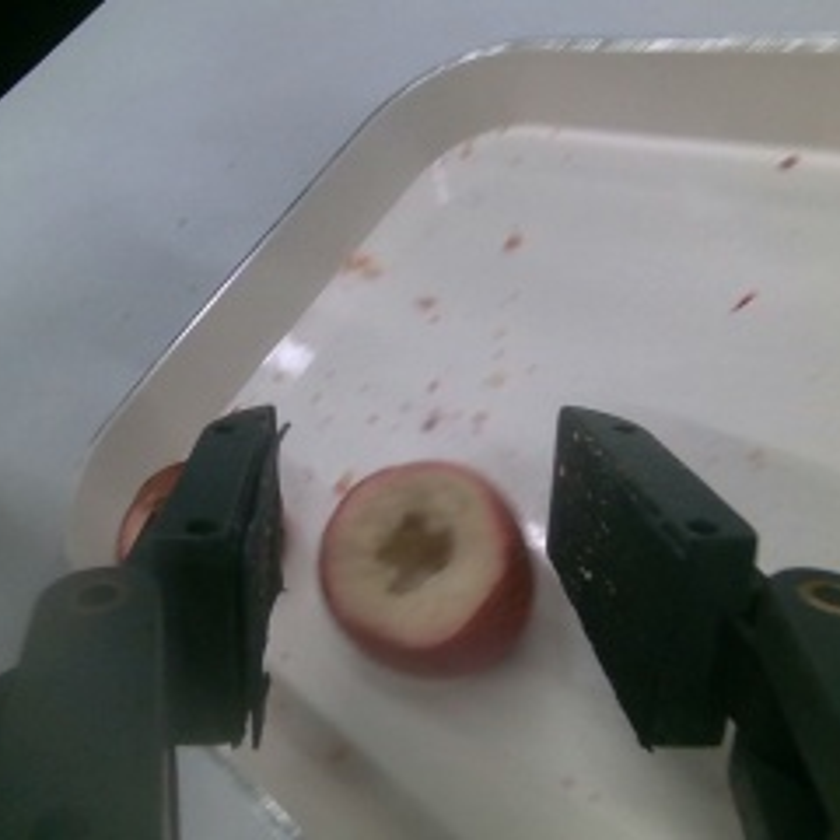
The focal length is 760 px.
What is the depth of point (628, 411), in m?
0.12
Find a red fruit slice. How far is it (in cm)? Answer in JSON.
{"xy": [425, 558], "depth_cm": 10.5}
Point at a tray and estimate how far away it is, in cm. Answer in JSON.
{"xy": [733, 239], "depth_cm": 13.4}
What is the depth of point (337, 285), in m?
0.18
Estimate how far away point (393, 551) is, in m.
0.11
